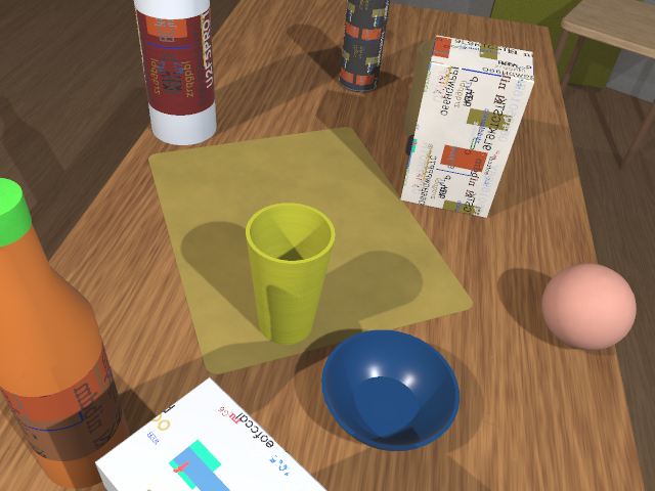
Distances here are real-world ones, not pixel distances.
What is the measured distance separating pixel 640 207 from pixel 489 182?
1790mm

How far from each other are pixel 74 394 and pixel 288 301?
17.0 cm

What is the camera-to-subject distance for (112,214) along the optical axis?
60.8 cm

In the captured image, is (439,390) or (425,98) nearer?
(439,390)

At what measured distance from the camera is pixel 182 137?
695 millimetres

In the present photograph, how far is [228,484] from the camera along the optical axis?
0.837 ft

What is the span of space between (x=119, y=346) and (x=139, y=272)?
83 millimetres

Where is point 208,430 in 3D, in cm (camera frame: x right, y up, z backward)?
(-5.4, -8.3, -27.2)

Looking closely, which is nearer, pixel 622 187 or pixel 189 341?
pixel 189 341

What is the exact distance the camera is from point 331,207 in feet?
2.108

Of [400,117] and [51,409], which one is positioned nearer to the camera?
[51,409]

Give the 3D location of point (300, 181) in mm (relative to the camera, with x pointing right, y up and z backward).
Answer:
(-30, 71, -670)

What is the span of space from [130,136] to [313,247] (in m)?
1.890

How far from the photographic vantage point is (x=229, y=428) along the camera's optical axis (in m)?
0.274

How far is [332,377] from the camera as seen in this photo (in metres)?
0.463

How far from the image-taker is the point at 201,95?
26.37 inches

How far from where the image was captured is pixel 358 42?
2.524ft
